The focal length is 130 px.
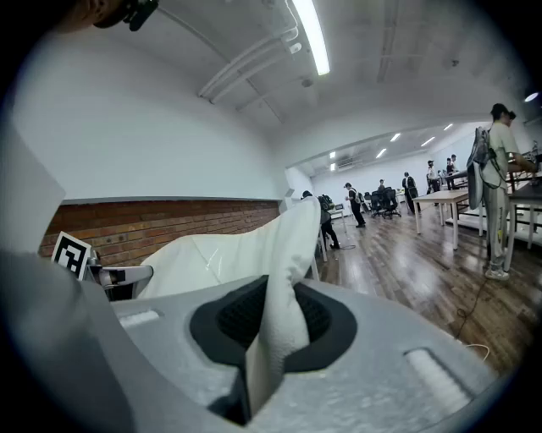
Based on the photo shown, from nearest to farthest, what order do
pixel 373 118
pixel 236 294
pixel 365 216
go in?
pixel 236 294 → pixel 373 118 → pixel 365 216

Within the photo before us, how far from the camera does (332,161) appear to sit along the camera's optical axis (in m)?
4.611

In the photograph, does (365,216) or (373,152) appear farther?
(365,216)

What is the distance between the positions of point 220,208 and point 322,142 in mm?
2234

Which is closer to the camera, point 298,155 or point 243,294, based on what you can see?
point 243,294

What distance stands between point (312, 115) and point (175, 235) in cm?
306.1

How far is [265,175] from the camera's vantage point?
2.199 metres

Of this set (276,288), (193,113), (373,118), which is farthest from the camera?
(373,118)

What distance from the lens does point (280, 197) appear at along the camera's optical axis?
261.8 cm

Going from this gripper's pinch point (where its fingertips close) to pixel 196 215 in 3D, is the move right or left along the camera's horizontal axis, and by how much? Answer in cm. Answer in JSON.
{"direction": "left", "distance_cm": 68.8}

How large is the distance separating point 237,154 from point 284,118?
176.9cm

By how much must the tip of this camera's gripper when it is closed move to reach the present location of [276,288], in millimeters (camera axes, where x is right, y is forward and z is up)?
(10, -12, -7)

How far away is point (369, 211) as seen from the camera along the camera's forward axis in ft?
17.556

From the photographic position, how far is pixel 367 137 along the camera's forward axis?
186.9 cm

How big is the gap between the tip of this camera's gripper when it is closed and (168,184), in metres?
1.023

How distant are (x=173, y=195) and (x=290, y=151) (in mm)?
2379

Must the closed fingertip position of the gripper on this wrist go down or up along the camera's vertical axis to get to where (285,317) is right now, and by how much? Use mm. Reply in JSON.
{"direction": "down", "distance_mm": 25}

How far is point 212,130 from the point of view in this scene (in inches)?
48.54

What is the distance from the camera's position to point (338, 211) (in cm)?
399.3

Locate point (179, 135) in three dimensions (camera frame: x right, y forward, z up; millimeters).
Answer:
(-811, 861, 674)

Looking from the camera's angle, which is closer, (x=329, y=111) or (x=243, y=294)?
(x=243, y=294)

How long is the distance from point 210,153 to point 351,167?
5.236m

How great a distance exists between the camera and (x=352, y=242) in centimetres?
294.4

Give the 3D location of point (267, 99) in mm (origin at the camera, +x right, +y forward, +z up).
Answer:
(-108, 1866, 2070)

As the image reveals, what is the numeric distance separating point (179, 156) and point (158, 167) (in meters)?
0.215

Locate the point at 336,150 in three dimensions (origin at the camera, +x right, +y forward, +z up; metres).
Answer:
(1.256, 2.249, 1.246)

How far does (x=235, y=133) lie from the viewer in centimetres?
163.2
